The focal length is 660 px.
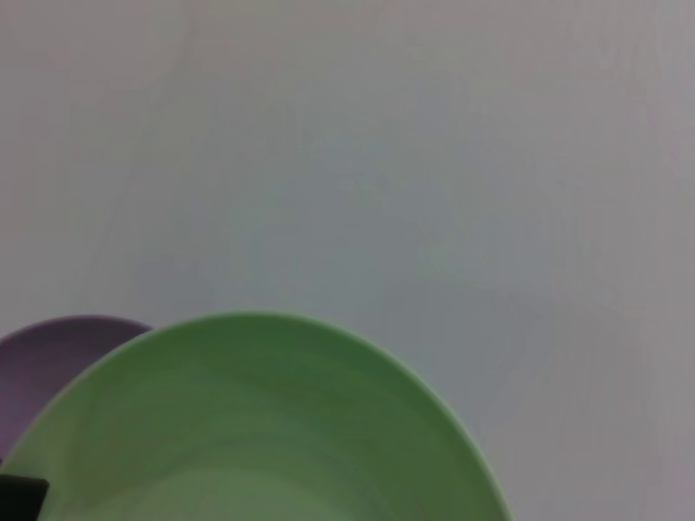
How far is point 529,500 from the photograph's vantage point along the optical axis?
0.51 meters

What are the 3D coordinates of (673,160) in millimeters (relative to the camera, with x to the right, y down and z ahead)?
(265, -85, 552)

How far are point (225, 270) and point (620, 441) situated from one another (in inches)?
13.97

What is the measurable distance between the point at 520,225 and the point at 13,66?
0.53 metres

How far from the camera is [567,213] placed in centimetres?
55.6

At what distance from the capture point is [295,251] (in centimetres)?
58.6

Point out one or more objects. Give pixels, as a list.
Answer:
- plate (251, 424)

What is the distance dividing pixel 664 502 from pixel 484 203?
268 mm

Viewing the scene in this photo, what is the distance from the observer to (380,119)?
605 millimetres

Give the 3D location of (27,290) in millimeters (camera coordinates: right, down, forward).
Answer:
(-304, 26, 617)

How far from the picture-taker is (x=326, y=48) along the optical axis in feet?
2.08

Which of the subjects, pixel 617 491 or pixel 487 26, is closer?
pixel 617 491

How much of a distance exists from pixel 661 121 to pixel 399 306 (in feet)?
0.89

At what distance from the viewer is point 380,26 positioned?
630mm

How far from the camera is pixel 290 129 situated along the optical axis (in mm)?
616

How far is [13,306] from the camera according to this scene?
2.017 feet
